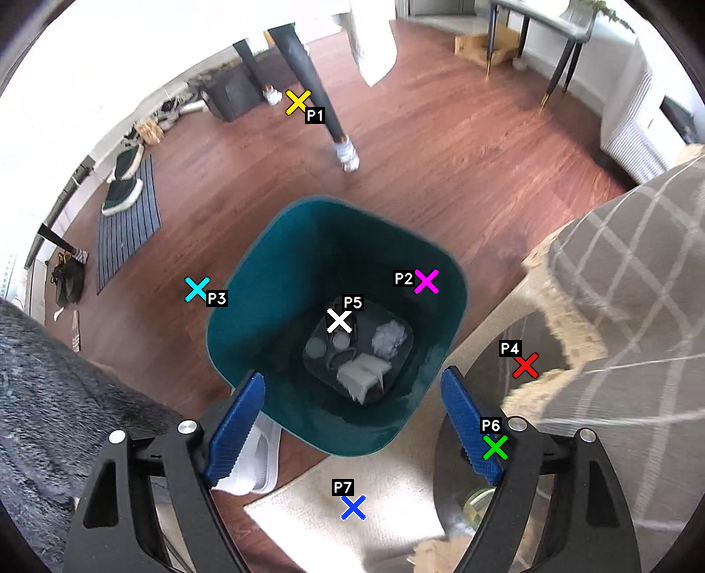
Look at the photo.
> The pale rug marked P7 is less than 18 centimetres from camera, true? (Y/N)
N
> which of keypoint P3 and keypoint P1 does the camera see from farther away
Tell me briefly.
My answer is keypoint P1.
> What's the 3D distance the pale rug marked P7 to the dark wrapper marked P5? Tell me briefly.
Around 38.1 centimetres, point to point.
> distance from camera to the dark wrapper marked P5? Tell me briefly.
Close to 49.9 centimetres.
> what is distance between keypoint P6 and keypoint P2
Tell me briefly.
27.1 centimetres or so.
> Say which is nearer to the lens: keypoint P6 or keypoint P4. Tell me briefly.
Keypoint P6, it seems.
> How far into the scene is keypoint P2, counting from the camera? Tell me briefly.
It's roughly 32.1 centimetres from the lens.
